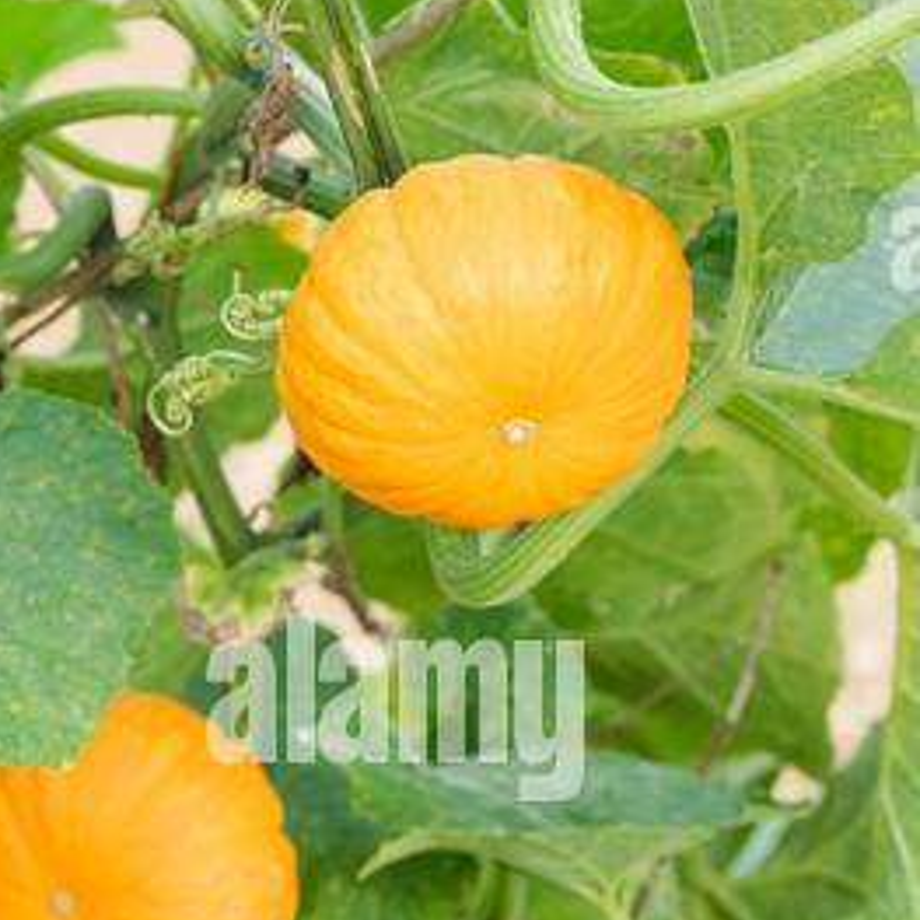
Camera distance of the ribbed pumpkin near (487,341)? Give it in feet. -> About 4 ft.
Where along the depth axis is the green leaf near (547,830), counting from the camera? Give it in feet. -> About 4 ft.
